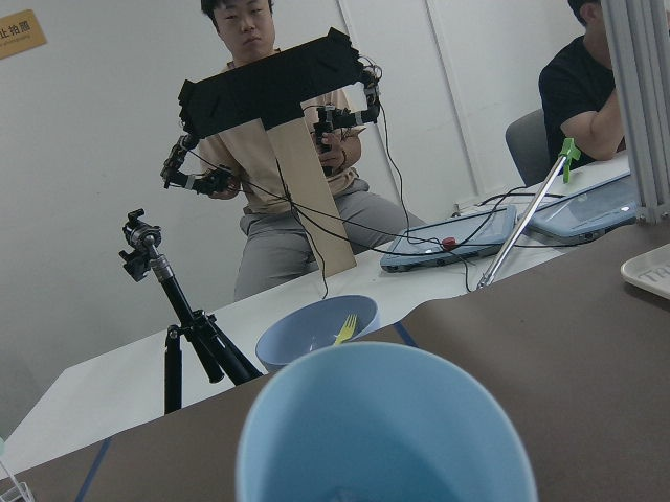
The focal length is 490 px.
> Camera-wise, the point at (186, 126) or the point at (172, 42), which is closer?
the point at (186, 126)
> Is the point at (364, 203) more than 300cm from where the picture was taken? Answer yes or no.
no
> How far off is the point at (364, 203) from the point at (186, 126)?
62.7cm
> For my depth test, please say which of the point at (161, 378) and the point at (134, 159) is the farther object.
the point at (134, 159)
